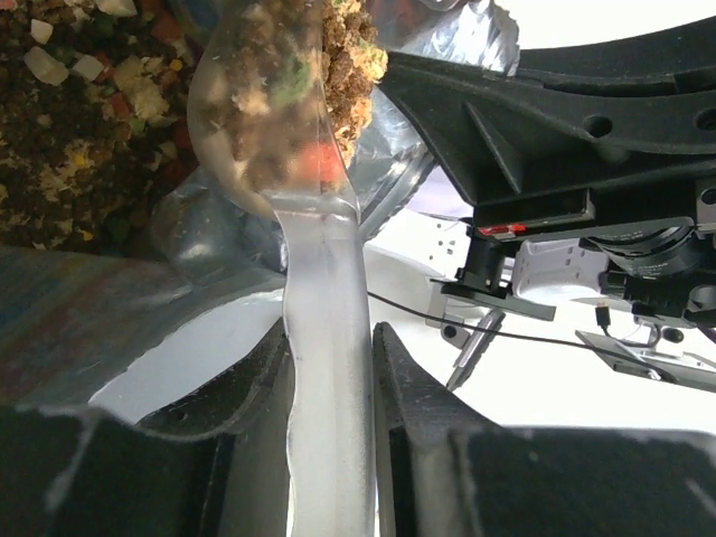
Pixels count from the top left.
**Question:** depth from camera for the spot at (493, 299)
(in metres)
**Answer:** 0.520 m

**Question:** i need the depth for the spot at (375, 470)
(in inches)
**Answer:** 4.6 in

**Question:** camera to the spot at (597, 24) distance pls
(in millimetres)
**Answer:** 517 mm

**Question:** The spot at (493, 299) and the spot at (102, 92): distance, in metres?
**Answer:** 0.410 m

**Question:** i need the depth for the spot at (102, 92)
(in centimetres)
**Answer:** 24.2 cm

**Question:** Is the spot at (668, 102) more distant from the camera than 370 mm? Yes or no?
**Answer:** no

